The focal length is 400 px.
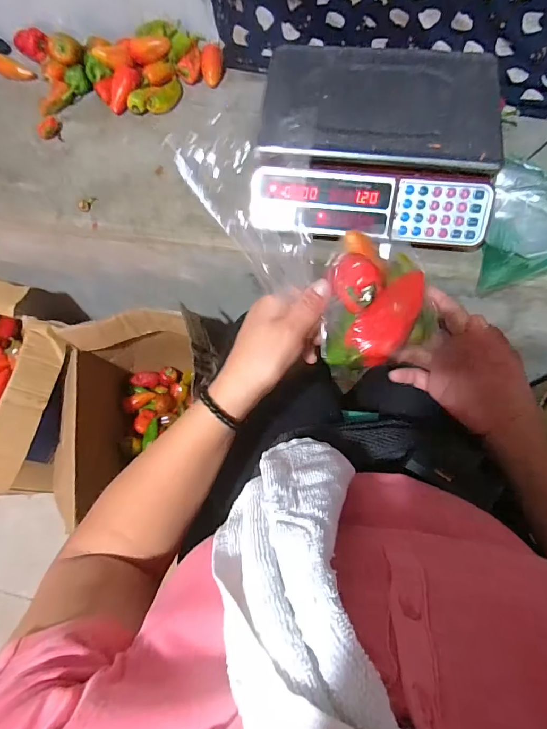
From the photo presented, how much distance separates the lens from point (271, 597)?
0.537 ft

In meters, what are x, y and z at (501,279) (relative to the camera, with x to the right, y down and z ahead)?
(0.346, -0.129, 0.598)

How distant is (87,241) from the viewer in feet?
2.290

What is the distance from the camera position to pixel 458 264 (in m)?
0.603

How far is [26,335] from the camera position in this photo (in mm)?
759

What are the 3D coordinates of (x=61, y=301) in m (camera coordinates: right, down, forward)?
(-0.482, -0.144, 0.907)

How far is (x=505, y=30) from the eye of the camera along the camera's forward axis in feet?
2.077

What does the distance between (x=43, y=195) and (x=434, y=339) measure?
67.3cm

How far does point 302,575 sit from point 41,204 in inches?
28.68

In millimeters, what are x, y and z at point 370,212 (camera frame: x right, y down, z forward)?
(142, -222, 577)

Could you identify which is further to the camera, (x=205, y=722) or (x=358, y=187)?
(x=358, y=187)

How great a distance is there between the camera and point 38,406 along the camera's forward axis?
2.437 feet

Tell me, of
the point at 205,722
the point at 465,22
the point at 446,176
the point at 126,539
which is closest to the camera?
the point at 205,722

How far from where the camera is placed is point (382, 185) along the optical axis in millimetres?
563

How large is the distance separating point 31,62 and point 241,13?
18.01 inches

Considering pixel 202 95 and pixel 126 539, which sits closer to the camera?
pixel 126 539

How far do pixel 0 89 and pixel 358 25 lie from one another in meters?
0.690

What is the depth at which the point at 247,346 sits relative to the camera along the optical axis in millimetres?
319

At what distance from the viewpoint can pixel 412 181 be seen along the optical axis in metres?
0.555

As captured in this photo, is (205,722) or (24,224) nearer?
(205,722)

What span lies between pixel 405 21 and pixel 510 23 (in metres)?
0.164

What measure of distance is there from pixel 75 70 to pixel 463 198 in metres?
0.734

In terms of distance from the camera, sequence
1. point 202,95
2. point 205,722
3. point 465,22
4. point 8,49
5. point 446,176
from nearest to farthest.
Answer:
point 205,722 → point 446,176 → point 465,22 → point 202,95 → point 8,49
